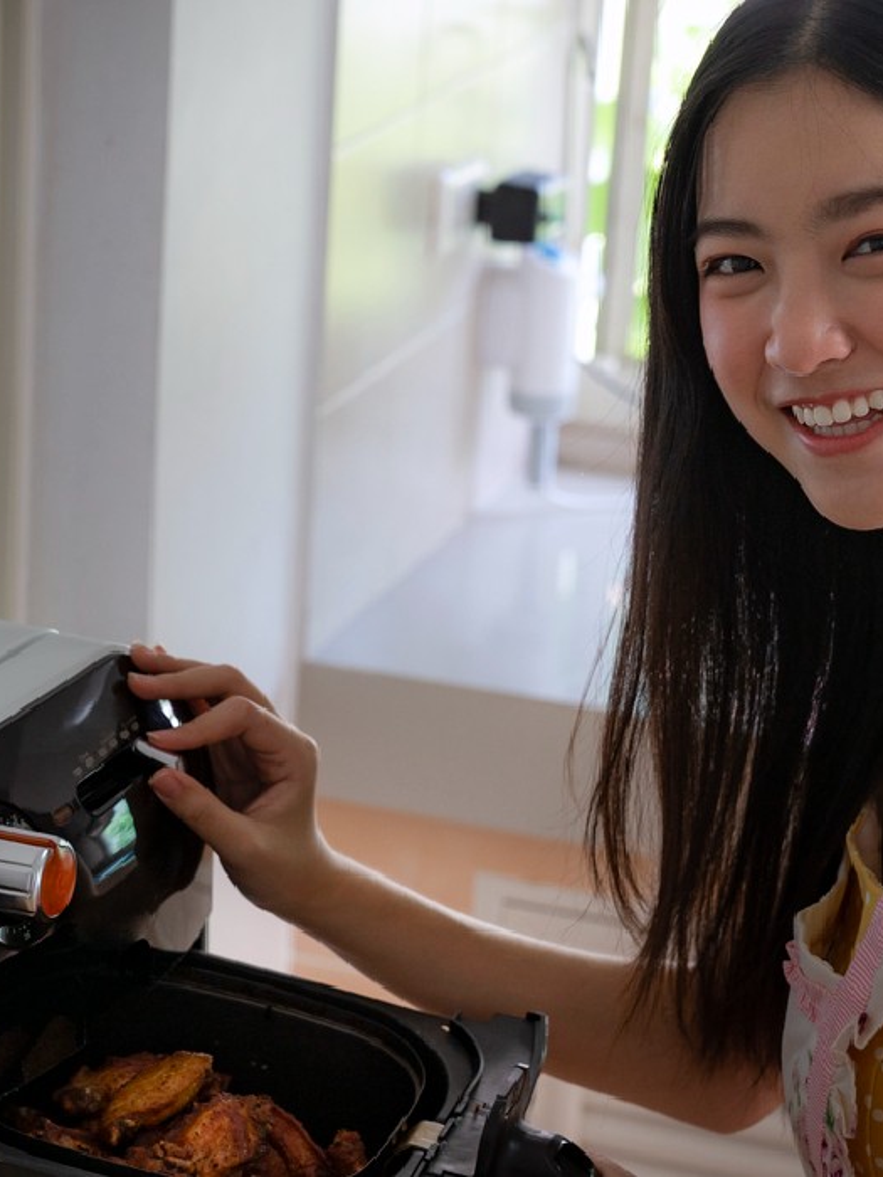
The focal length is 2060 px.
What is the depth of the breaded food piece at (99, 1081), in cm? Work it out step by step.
Endpoints: (71, 1117), (143, 1052)
Physical size ≈ 4.2 cm
Size in pixels = √((143 − 71)² + (1117 − 1052)²) = 97 px
Depth = focal length × physical size / size in pixels = 2060 × 4.2 / 97 = 89.2 cm
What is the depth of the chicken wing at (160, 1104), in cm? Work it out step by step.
Endpoints: (95, 1133), (212, 1058)
Physical size ≈ 6.0 cm
Size in pixels = √((212 − 95)² + (1133 − 1058)²) = 139 px
Depth = focal length × physical size / size in pixels = 2060 × 6.0 / 139 = 88.9 cm
